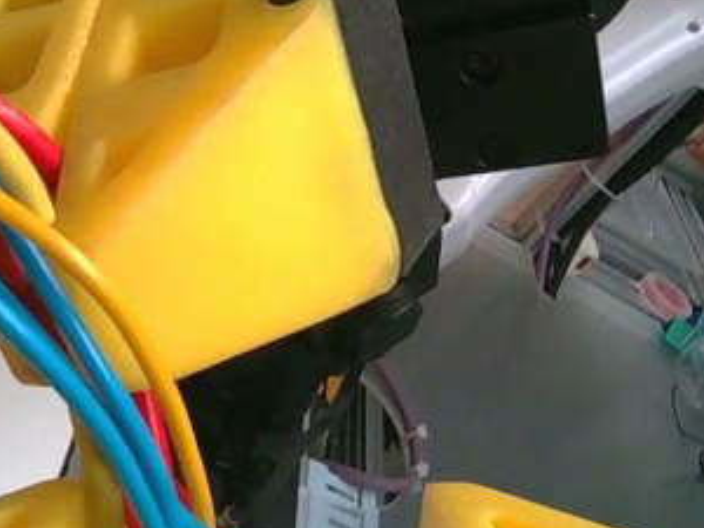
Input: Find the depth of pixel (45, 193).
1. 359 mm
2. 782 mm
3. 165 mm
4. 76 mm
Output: 4. 76 mm
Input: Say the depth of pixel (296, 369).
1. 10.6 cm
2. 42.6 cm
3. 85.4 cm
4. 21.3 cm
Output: 2. 42.6 cm
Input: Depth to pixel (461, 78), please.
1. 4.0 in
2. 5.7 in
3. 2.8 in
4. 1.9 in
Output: 2. 5.7 in
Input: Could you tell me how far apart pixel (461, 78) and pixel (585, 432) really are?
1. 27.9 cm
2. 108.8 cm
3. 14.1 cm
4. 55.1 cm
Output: 4. 55.1 cm
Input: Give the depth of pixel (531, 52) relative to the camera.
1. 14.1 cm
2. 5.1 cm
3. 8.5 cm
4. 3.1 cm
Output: 1. 14.1 cm
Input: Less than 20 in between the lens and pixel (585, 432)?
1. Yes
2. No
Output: 2. No
